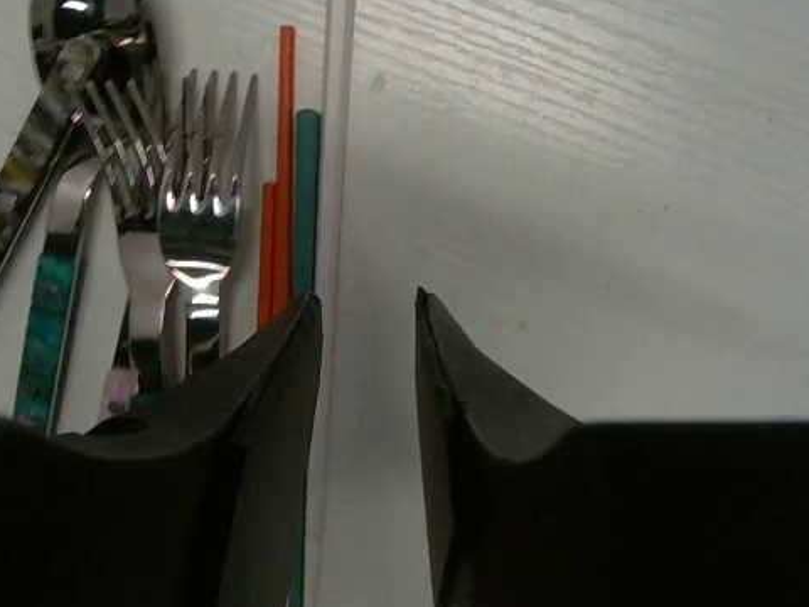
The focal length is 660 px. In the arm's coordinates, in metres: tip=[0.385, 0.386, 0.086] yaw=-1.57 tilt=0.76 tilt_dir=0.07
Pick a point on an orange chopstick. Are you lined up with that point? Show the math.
Orange chopstick: pixel (287, 39)
Going straight down, the gripper lands at: (388, 261)
Gap right in the picture ~ -0.031 m
Gap up in the picture ~ 0.069 m
Picture right, in the arm's axes = (cos(yaw), sin(yaw)) = (cos(-1.57), sin(-1.57)) = (0.001, -1.000)
Picture up, in the arm's axes = (-sin(yaw), cos(yaw)) = (1.000, 0.001)
Move = gap right * picture right + gap up * picture up = -0.031 * (0.001, -1.000) + 0.069 * (1.000, 0.001) = (0.069, 0.031) m
Goal = tip + move = (0.385, 0.386) + (0.069, 0.031) = (0.454, 0.417) m
Distance to move = sqrt(0.069**2 + 0.031**2) = 0.076 m
Lined up (within 0.02 m)? 0.076 >= 0.02, so no
